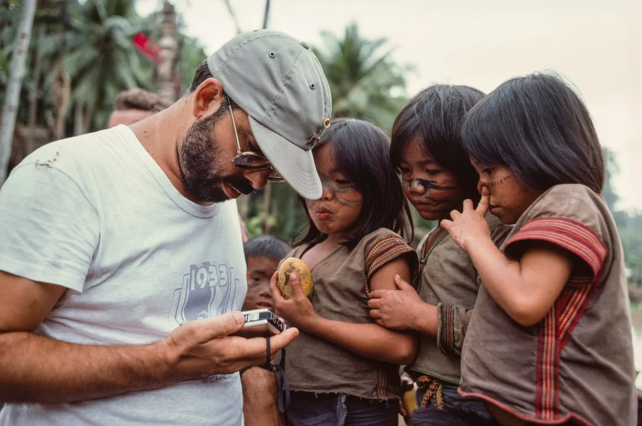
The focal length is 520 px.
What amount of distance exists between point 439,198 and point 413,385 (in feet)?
3.67

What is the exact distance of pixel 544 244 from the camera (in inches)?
72.0

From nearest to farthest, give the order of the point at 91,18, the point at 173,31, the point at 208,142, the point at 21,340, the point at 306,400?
the point at 21,340
the point at 208,142
the point at 306,400
the point at 173,31
the point at 91,18

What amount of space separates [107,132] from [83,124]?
4146 centimetres

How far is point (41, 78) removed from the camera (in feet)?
123

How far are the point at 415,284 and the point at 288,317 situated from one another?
2.22 feet

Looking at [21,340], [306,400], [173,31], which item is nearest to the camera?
[21,340]

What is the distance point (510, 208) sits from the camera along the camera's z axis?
2.17 m

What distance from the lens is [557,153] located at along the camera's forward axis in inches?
80.1

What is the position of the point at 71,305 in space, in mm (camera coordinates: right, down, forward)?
(-936, 346, 1959)

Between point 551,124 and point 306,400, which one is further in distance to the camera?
point 306,400

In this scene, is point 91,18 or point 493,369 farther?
point 91,18

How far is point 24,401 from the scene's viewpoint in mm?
1856

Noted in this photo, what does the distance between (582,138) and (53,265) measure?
80.5 inches

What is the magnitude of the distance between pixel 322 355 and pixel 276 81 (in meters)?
1.38

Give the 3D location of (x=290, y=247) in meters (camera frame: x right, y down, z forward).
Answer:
(-0.23, 0.25, 3.87)

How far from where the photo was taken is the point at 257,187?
7.69 ft

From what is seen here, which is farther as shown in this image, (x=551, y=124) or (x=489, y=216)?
(x=489, y=216)

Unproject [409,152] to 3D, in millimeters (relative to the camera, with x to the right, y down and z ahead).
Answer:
(460, -315, 2707)

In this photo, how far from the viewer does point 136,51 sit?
40098 mm

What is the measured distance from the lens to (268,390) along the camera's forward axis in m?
2.82

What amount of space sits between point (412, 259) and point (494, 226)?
0.45 metres

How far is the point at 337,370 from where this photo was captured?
265cm
